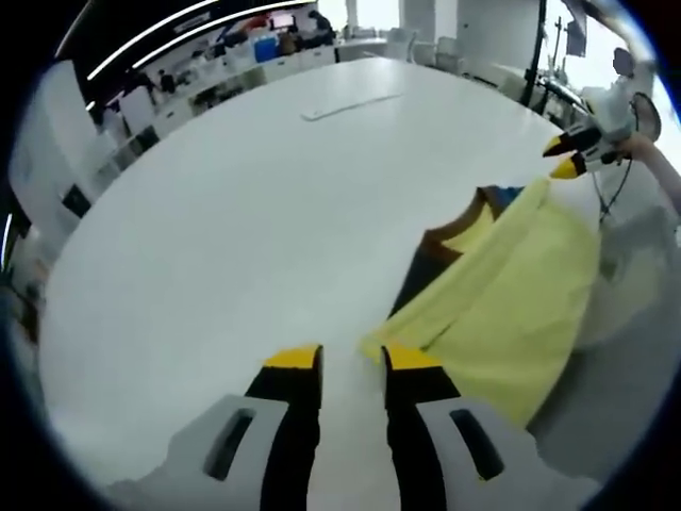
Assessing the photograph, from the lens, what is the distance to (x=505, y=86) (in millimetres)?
1373

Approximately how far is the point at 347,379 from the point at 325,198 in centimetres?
21.1

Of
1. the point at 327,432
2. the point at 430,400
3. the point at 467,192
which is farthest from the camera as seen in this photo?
the point at 467,192

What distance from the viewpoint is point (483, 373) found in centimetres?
14.7

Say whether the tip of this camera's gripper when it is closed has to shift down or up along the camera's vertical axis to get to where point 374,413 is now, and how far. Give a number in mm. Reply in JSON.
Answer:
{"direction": "down", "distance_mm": 82}

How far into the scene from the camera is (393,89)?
0.53 metres

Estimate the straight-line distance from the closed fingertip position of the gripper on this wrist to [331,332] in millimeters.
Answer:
71

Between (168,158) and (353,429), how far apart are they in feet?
2.52

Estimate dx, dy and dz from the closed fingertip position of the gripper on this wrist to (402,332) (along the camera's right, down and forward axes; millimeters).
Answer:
(46, 17, 49)

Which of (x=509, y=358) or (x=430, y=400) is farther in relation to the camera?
(x=509, y=358)

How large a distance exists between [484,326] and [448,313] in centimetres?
3.9

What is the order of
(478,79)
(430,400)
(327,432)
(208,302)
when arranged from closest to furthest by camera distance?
(430,400)
(327,432)
(208,302)
(478,79)

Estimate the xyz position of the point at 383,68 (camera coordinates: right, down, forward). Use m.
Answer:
(0.145, -0.770, 0.723)

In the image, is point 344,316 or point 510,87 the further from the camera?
point 510,87

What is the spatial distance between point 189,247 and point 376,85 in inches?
25.85

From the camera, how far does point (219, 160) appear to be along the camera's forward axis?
15.22 inches

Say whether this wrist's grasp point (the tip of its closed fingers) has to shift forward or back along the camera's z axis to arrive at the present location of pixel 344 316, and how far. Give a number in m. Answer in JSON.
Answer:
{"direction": "forward", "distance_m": 0.073}

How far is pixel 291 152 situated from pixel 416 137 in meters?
0.22

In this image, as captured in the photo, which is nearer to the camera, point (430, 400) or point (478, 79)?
point (430, 400)

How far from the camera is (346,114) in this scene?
431 millimetres

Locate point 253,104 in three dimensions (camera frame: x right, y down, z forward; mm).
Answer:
(-312, -473, 577)

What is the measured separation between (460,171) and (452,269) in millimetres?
179

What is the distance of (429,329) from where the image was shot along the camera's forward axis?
17.3 cm

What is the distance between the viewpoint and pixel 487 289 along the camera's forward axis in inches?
7.47

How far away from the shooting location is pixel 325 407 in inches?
6.04

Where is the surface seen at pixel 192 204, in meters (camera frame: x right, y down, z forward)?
(-0.272, -0.078, 0.316)

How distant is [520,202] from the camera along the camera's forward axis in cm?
24.0
